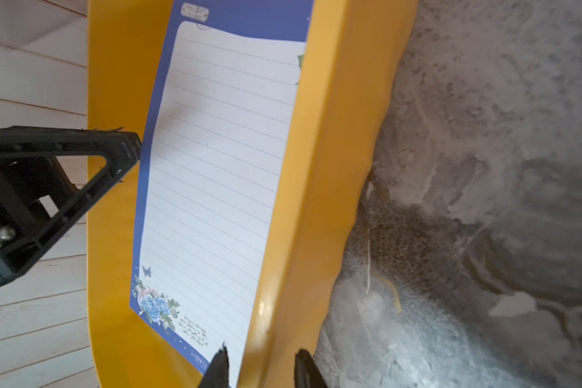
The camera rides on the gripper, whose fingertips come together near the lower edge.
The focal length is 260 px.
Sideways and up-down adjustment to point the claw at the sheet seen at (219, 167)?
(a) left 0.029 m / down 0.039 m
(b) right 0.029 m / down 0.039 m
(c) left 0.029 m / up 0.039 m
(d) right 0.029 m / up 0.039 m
(c)
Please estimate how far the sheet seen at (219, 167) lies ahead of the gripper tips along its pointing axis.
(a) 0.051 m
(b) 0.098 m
(b)
